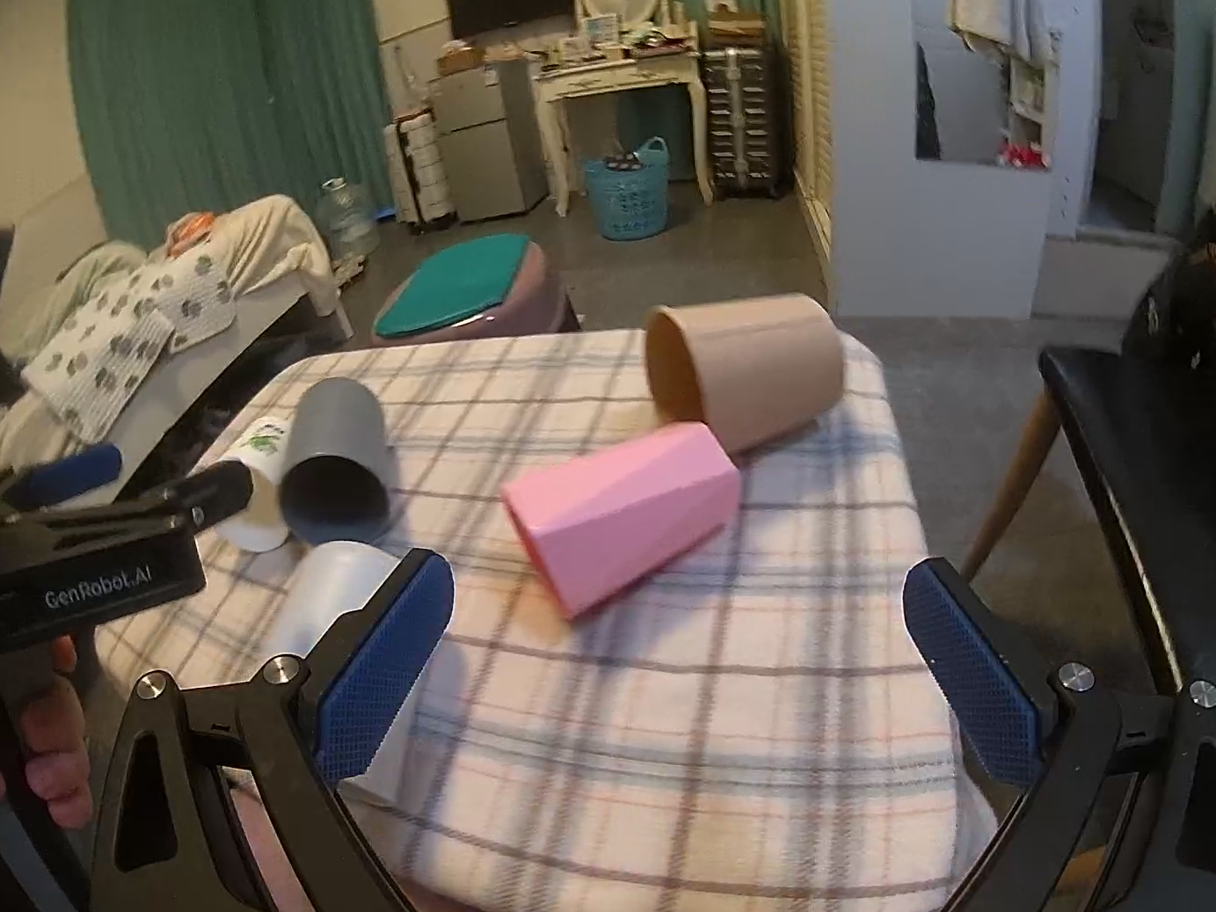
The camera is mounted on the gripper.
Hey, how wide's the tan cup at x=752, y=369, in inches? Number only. 3.0
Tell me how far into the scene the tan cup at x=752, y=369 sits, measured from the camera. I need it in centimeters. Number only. 26.0
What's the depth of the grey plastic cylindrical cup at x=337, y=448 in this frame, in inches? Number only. 9.8
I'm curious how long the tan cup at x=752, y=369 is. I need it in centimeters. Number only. 11.4
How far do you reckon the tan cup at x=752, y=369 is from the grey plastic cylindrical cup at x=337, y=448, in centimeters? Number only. 22.2
